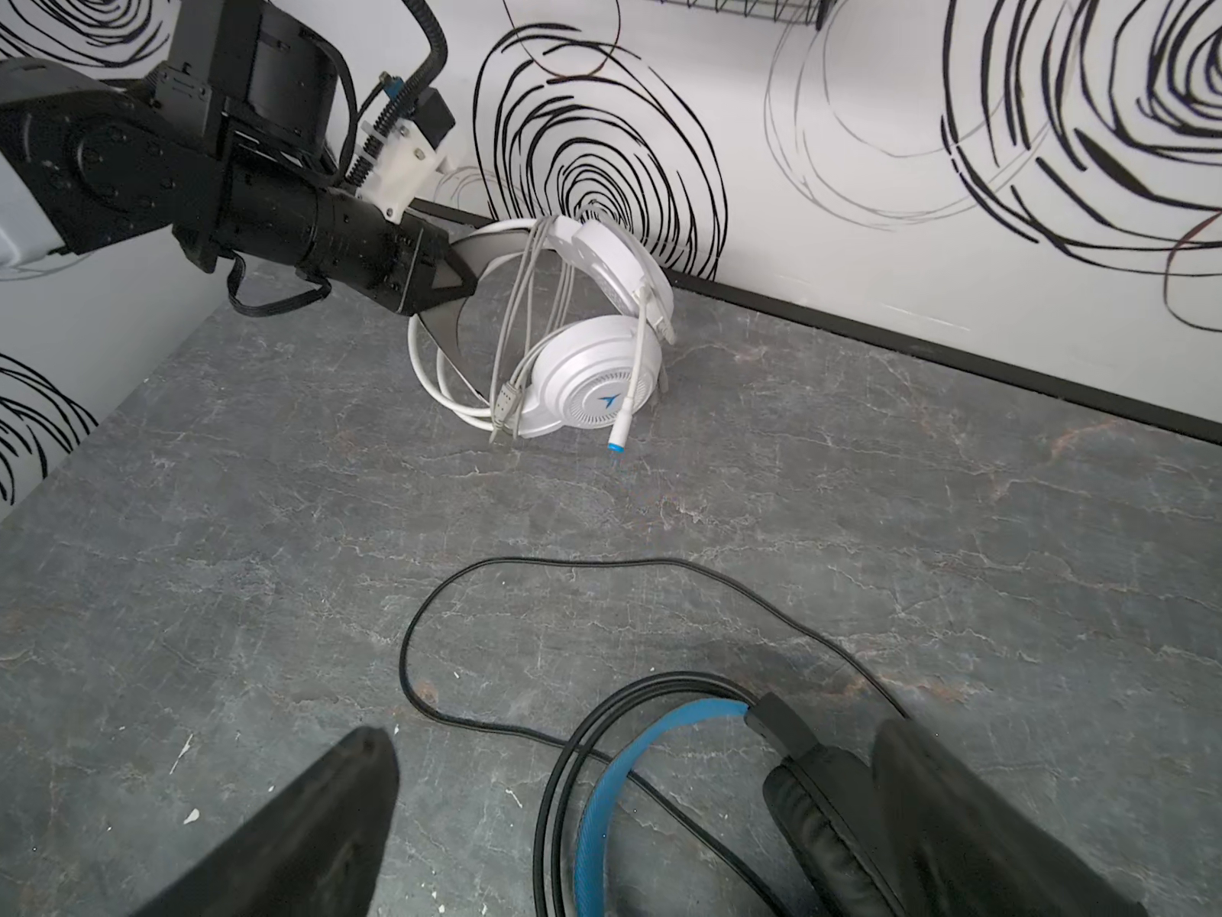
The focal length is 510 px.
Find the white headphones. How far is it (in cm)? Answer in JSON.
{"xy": [589, 361], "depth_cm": 34.5}
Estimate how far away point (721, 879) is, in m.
0.322
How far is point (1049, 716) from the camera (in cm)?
34.5
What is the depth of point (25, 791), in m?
0.382
